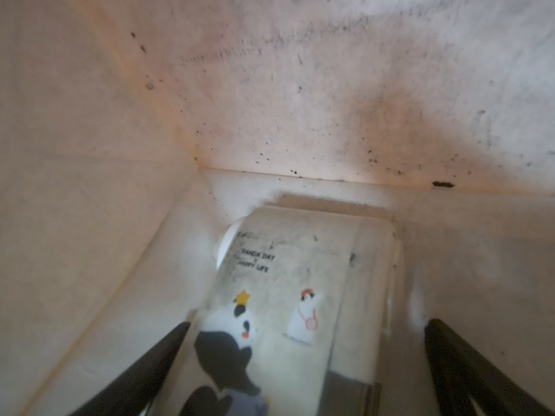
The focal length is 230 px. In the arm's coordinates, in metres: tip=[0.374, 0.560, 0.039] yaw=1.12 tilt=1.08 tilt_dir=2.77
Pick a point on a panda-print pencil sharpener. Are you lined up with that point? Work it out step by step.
Panda-print pencil sharpener: at (289, 288)
Spot straight below the gripper: (310, 338)
Error right in the picture ≈ -0.003 m
Error up in the picture ≈ 0.012 m
Picture right, in the arm's axes = (cos(yaw), sin(yaw)) = (cos(1.12), sin(1.12)) = (0.436, 0.900)
Picture up, in the arm's axes = (-sin(yaw), cos(yaw)) = (-0.900, 0.436)
Move = error right × picture right + error up × picture up = -0.003 × (0.436, 0.900) + 0.012 × (-0.900, 0.436) = (-0.012, 0.003) m
New position = tip + move = (0.374, 0.560) + (-0.012, 0.003) = (0.362, 0.563) m
Distance to move = √((-0.012)² + 0.003²) = 0.012 m
Lined up (within 0.02 m)? 0.012 < 0.02, so yes
